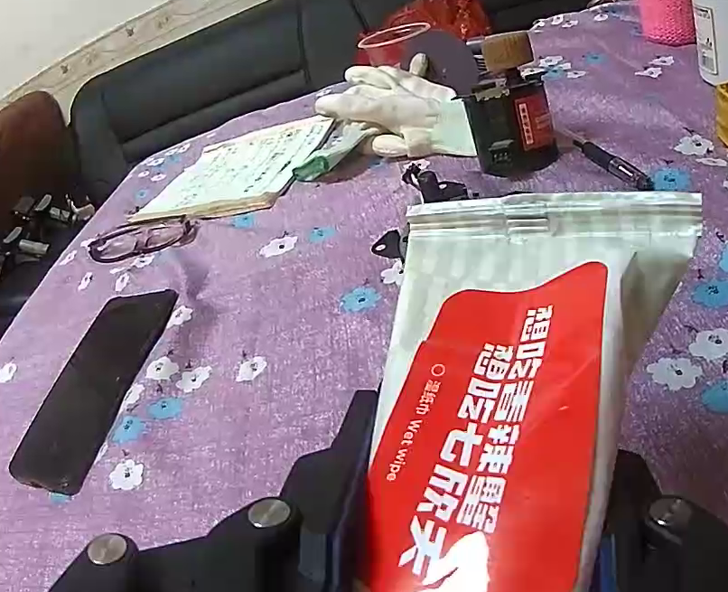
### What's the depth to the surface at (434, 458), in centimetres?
approx. 9.2 centimetres

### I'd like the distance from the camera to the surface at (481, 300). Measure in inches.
approx. 4.6 inches

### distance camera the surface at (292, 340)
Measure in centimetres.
approx. 31.0 centimetres

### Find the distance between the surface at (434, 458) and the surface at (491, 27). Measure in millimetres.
approx. 1451 millimetres

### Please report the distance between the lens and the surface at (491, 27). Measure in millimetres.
approx. 1307 millimetres

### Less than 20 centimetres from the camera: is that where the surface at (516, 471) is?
yes

